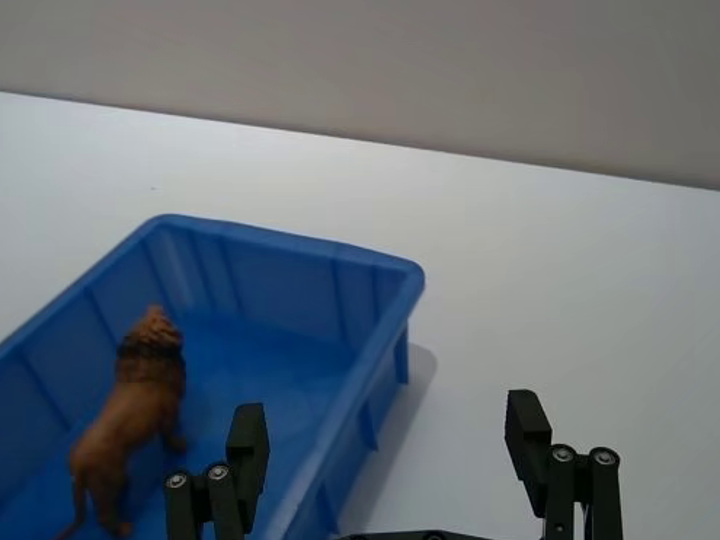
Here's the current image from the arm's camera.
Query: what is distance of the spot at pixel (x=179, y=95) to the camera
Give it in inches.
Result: approx. 24.4 in
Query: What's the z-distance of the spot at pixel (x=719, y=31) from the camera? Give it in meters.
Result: approx. 0.388 m
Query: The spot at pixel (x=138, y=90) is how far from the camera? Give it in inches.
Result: approx. 25.1 in
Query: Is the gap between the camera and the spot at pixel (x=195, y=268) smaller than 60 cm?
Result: yes
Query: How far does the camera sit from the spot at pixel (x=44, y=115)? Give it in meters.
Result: approx. 0.655 m
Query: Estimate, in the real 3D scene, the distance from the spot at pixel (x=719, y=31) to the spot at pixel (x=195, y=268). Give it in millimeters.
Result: approx. 389 mm
